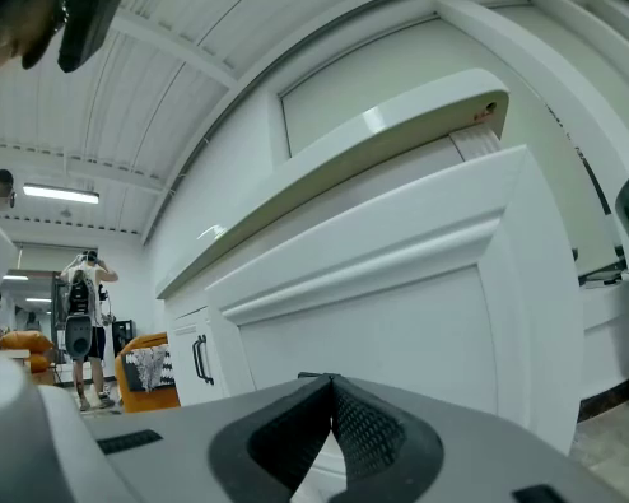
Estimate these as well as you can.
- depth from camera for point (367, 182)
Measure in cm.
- Approximately 23.0 cm.
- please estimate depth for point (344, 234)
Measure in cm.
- Close to 11.8 cm.
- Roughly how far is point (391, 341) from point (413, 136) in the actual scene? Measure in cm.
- 21.3 cm
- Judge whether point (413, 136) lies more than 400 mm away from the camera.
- no
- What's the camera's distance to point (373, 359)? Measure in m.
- Approximately 0.107 m.
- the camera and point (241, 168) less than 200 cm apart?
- yes
